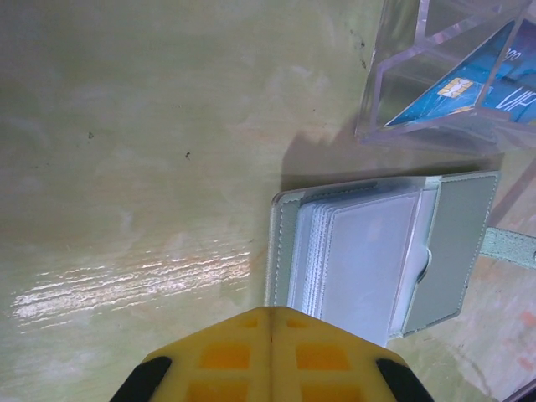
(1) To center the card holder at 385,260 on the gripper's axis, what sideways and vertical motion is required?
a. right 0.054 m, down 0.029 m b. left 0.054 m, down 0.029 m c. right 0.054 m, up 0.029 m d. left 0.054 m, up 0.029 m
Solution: a
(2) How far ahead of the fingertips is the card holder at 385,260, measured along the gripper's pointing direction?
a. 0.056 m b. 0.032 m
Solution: a
